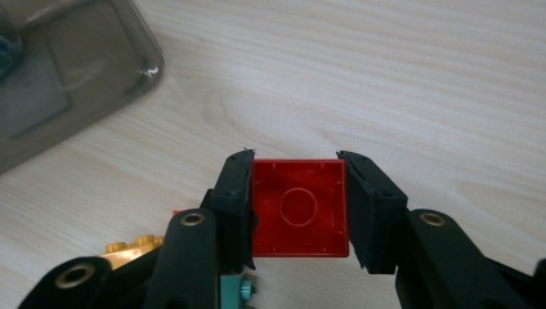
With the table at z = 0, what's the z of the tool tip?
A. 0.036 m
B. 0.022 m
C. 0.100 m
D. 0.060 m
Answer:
D.
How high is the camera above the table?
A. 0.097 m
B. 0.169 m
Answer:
B.
